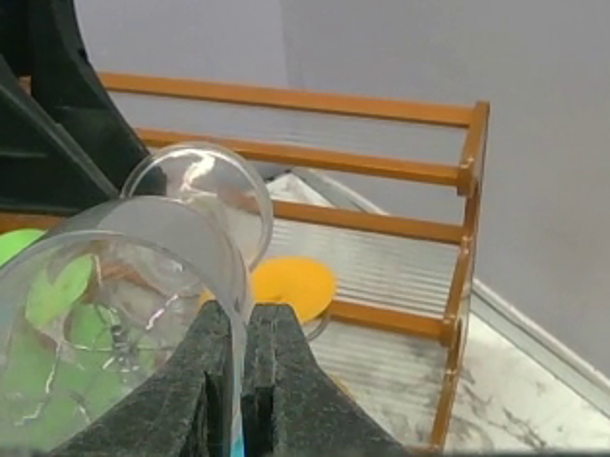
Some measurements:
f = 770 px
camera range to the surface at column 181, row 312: 0.171 m
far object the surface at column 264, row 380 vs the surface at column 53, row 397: the surface at column 53, row 397
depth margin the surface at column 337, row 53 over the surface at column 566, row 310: 0.141 m
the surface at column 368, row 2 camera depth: 0.864 m
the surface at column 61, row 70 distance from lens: 0.350 m
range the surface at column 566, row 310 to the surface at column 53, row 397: 0.741 m
